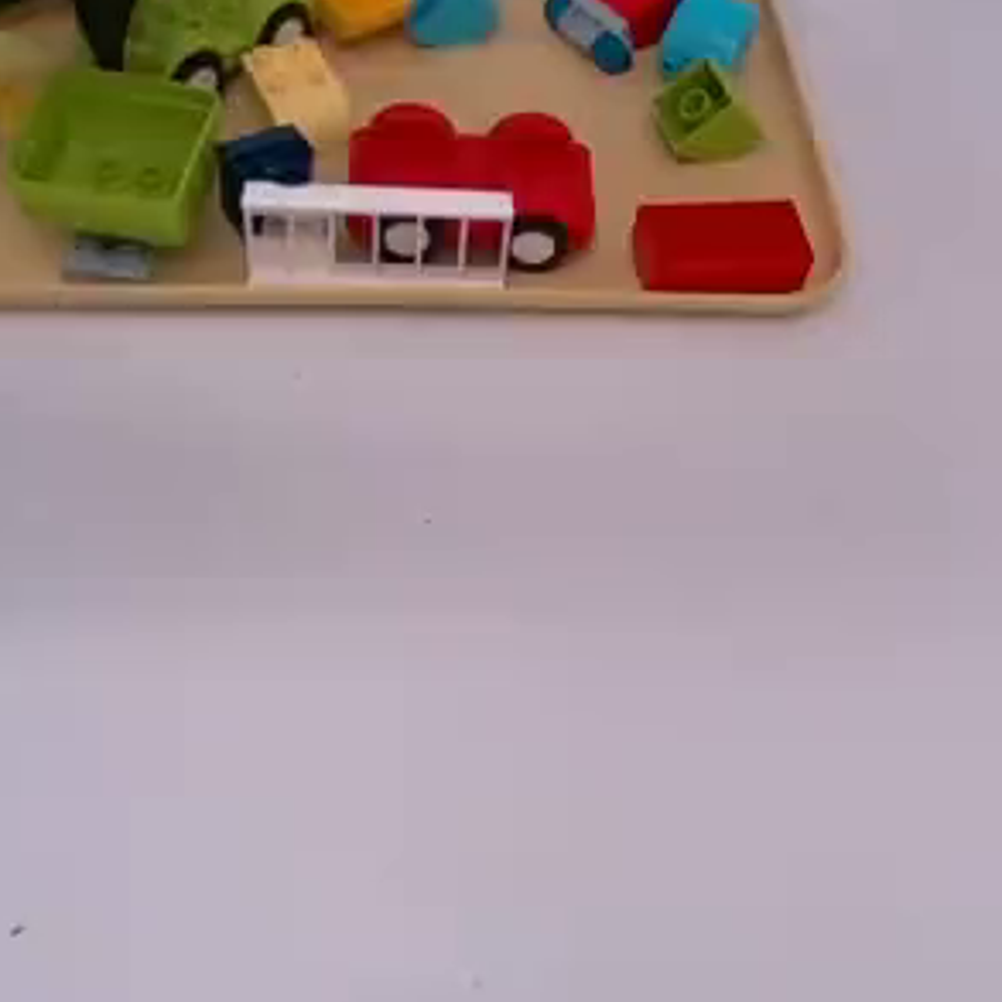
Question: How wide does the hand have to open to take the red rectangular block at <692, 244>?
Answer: 3.6 cm

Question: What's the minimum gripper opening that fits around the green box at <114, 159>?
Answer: 7.0 cm

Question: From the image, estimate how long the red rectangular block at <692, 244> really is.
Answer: 6.7 cm

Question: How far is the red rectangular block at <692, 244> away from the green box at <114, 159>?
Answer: 21.9 cm

